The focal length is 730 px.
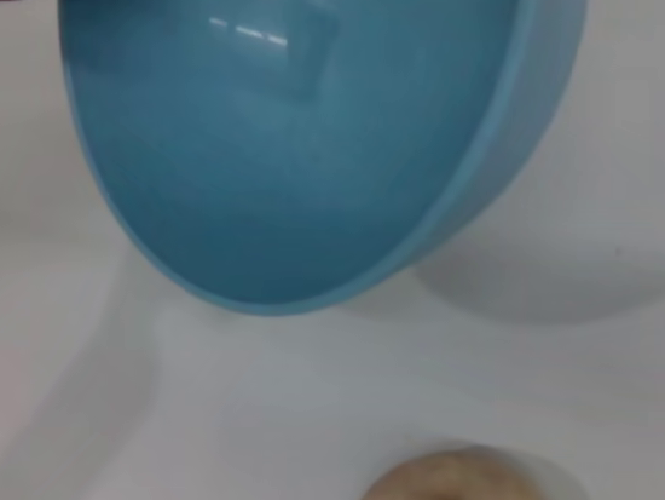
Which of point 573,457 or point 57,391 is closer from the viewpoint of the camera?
point 573,457

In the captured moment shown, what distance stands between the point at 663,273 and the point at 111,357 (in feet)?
0.803

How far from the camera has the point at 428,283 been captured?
0.292 m

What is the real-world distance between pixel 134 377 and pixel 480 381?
16.4 cm

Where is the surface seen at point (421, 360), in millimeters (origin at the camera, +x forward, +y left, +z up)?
(279, -34, -42)

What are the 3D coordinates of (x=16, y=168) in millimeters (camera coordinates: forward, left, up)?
(465, 197, 50)

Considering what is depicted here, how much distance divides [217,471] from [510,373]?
12.4 centimetres

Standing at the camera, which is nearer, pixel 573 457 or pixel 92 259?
pixel 573 457

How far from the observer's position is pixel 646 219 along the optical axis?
10.40 inches

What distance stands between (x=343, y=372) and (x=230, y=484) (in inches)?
2.48

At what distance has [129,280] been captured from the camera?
37.1cm

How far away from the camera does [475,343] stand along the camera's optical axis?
0.272 meters

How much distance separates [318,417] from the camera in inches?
11.30

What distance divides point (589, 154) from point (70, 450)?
260mm

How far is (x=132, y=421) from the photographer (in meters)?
0.329

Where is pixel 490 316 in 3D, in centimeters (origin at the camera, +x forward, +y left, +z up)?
(27.4, -5.9, -2.5)

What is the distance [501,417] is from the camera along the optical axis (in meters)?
0.256

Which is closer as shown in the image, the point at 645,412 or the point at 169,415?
the point at 645,412

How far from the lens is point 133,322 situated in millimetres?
357

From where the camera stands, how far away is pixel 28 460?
1.139 feet

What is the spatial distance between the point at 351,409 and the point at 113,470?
0.375 feet
